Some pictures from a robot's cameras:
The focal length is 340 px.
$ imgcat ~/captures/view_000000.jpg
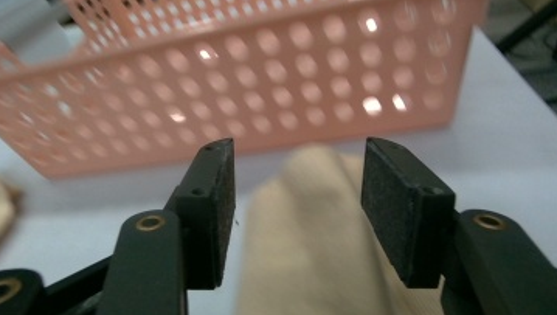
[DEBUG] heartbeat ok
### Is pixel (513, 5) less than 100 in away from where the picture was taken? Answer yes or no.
yes

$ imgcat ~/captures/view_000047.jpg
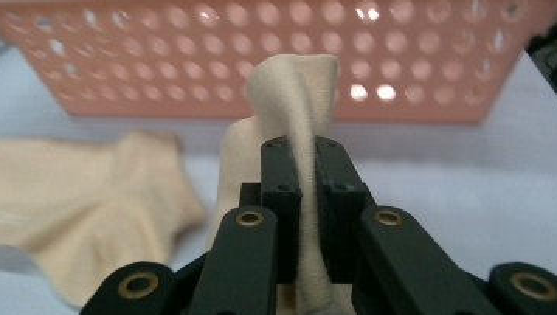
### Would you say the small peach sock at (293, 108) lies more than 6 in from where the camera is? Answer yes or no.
no

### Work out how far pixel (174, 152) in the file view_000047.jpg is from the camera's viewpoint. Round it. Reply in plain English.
Approximately 8 in.

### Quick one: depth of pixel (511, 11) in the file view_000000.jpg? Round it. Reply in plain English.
63 in, roughly.

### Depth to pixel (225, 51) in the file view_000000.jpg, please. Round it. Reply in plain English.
Around 6 in.

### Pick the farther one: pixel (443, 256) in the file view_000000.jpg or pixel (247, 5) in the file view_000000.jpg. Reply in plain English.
I think pixel (247, 5) in the file view_000000.jpg.

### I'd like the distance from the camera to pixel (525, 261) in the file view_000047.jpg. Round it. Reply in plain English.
Roughly 5 in from the viewpoint.

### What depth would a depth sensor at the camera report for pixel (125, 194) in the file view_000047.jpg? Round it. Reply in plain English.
Estimated at 7 in.

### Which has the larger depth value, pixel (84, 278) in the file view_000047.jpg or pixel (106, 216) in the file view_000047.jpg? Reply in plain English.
Pixel (106, 216) in the file view_000047.jpg is farther.

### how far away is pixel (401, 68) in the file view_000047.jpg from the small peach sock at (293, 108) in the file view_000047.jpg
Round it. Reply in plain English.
Looks like 4 in.

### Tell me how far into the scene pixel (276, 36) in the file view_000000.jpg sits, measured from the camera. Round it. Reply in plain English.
6 in.

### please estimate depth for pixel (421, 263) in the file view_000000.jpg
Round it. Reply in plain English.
Estimated at 3 in.

